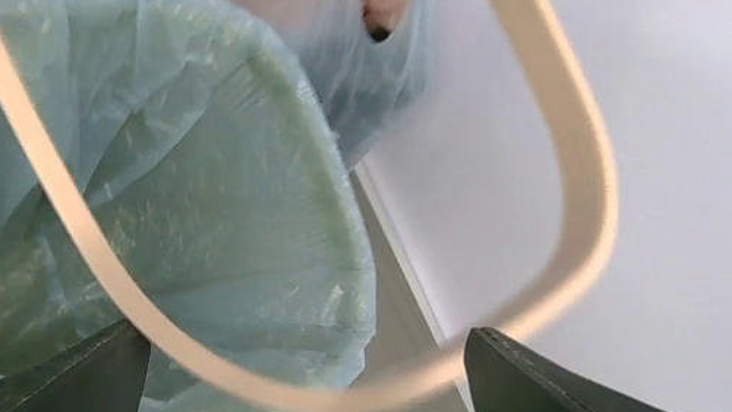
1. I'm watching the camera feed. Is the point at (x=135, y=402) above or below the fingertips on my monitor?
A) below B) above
A
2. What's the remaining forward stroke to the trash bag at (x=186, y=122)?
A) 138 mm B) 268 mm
B
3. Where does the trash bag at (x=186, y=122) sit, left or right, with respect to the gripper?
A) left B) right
A
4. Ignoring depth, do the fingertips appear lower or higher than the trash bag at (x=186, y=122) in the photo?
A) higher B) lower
B
